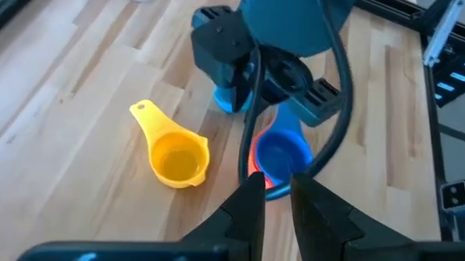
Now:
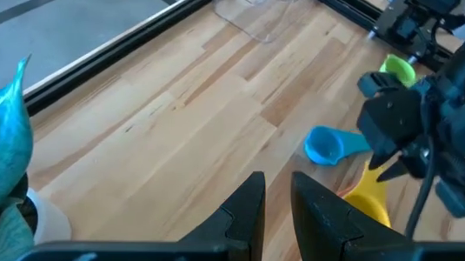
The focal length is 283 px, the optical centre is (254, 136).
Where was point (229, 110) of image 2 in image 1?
[126, 86]
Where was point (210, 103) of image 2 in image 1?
[103, 83]
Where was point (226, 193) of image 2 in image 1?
[149, 171]
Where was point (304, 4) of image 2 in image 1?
out of view
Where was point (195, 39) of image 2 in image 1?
[62, 15]
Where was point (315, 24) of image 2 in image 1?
out of view
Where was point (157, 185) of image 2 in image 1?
[69, 188]
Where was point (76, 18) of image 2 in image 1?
out of view
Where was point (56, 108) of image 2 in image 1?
out of view
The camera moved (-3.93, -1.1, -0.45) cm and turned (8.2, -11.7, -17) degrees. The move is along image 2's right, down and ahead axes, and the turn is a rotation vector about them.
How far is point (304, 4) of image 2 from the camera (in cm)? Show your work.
Same point in image 1: out of view, so can't triangulate
Depth: about 65.4 cm
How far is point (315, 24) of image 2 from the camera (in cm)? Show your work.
Same point in image 1: out of view, so can't triangulate
Depth: about 62.6 cm
